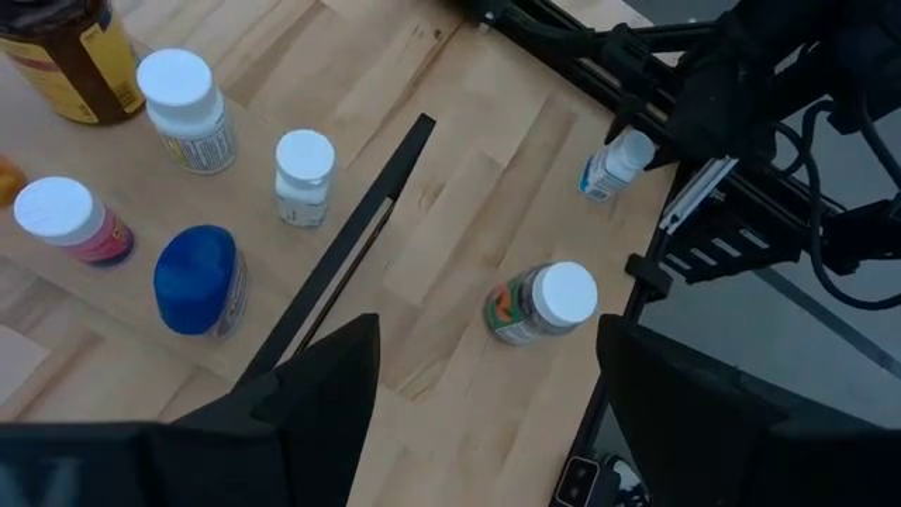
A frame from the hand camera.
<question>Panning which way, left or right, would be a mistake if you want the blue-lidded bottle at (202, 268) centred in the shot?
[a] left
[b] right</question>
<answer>b</answer>
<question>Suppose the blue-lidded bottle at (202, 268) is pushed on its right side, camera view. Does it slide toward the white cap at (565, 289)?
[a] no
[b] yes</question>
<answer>a</answer>
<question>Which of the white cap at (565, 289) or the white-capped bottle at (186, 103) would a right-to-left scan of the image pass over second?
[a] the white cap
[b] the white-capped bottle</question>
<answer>b</answer>
